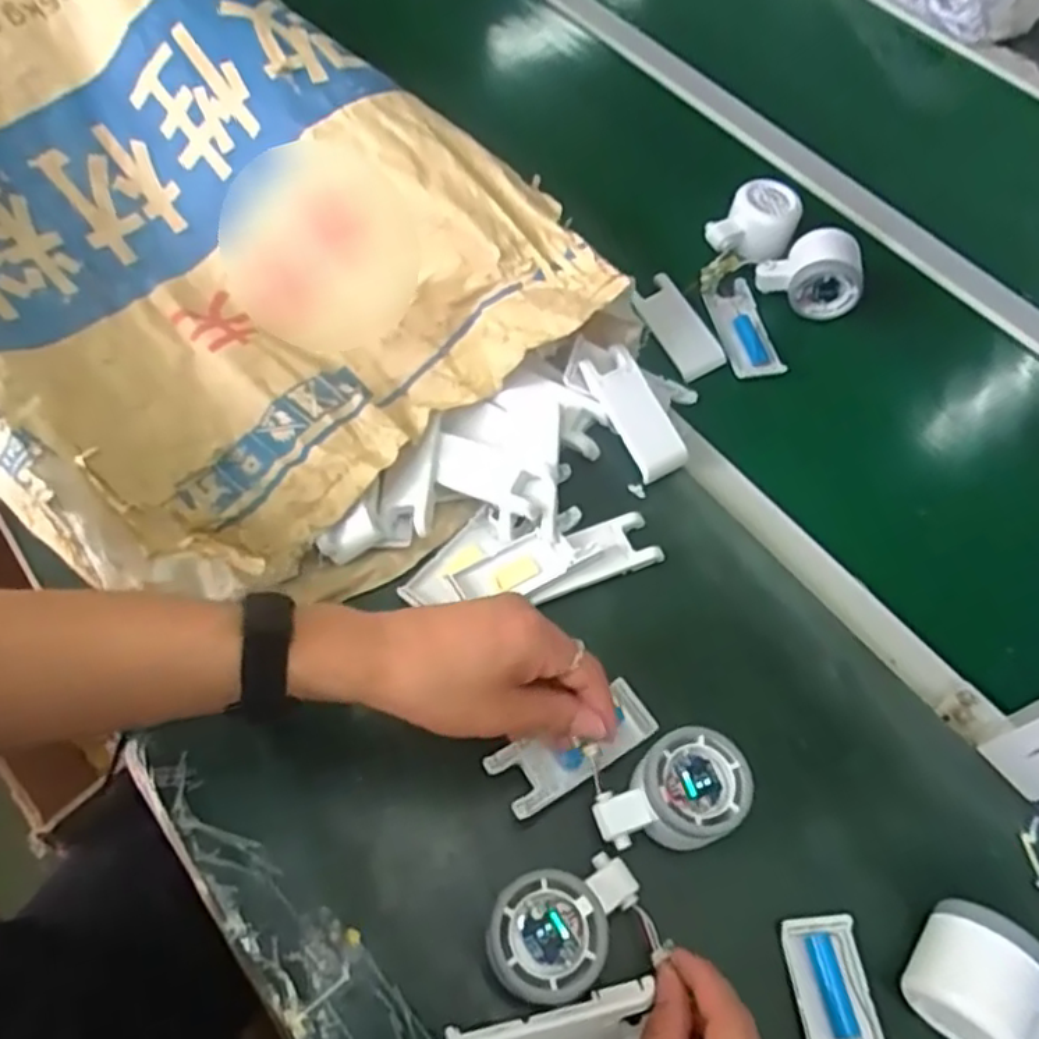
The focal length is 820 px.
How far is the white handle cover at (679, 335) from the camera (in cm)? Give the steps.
Edge pixels: (655, 276), (717, 369)
Real size: about 9.1 cm
Apparent size = sqrt((717 - 655)^2 + (369 - 276)^2) = 112 px
Depth = focal length * real size / apparent size = 820 * 9.1 / 112 = 66.6 cm
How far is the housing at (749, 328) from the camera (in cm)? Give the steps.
Edge pixels: (735, 278), (780, 375)
Real size: about 8.9 cm
Apparent size = sqrt((780 - 735)^2 + (375 - 278)^2) = 107 px
Depth = focal length * real size / apparent size = 820 * 8.9 / 107 = 68.2 cm
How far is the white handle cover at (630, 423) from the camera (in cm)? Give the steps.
Edge pixels: (610, 347), (680, 468)
Real size: about 10.1 cm
Apparent size = sqrt((680 - 610)^2 + (468 - 347)^2) = 140 px
Depth = focal length * real size / apparent size = 820 * 10.1 / 140 = 59.2 cm
